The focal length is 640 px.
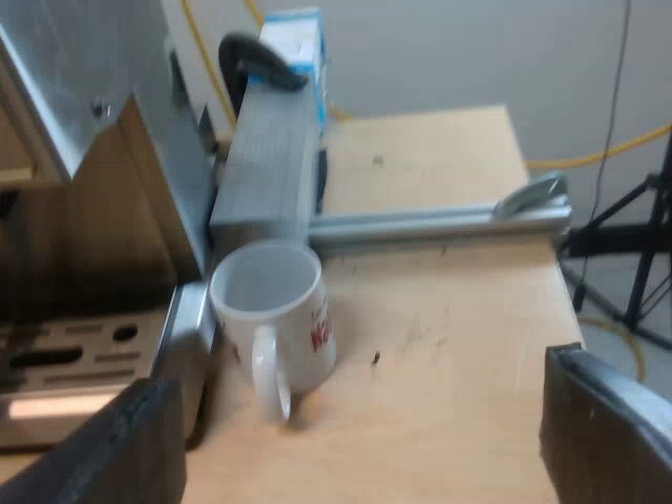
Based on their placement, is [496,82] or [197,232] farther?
[496,82]

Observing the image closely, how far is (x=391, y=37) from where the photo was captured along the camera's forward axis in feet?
4.14

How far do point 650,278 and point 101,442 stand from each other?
1458 mm

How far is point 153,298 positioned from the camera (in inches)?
20.30

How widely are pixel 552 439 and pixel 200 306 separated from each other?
429 mm

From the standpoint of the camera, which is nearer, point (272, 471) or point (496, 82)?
point (272, 471)

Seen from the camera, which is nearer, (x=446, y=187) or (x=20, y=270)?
(x=20, y=270)

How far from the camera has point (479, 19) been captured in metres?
1.23

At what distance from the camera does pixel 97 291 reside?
0.53 meters

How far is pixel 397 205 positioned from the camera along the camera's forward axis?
2.190 feet

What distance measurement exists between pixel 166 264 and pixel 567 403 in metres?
0.46

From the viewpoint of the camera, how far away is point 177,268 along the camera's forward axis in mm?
524

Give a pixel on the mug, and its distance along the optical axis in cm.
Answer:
(275,315), 43.4 cm

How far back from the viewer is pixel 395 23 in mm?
1243

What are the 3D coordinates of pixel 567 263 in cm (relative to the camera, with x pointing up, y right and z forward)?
(0.2, 52.8, 153.4)

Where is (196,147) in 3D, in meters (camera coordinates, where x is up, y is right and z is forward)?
(0.102, -0.130, 0.564)

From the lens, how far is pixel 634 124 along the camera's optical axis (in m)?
1.34

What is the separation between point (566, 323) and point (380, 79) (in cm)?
91.7
